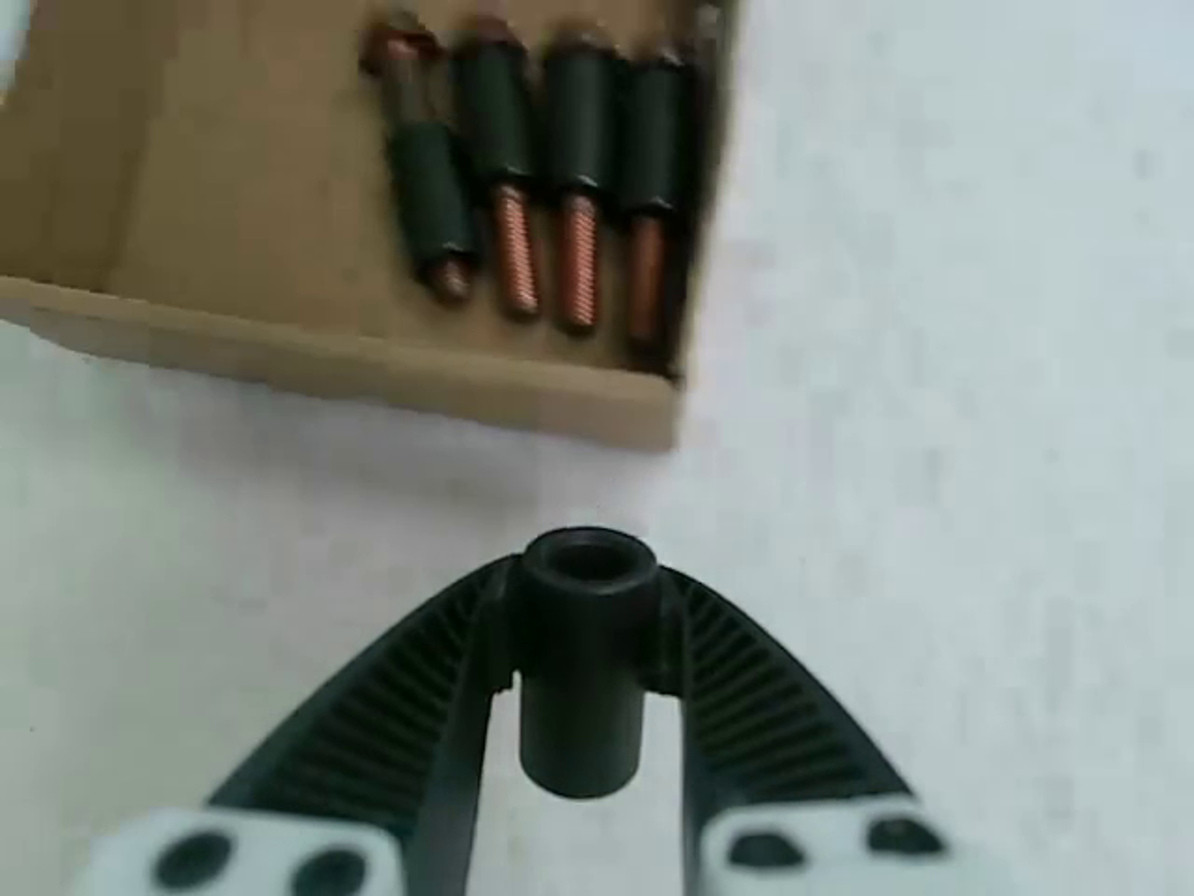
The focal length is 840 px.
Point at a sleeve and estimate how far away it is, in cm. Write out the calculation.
Pixel: (584, 656)
Endpoints: (555, 793), (605, 529)
Size in the image = sqrt((605 - 555)**2 + (793 - 529)**2) = 269 px
True size ~ 4.0 cm
Distance from the camera = focal length * true size / size in the image = 840 * 4.0 / 269 = 12.5 cm
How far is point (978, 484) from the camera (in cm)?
18.8
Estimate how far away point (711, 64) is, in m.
0.21
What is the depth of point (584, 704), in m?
0.12
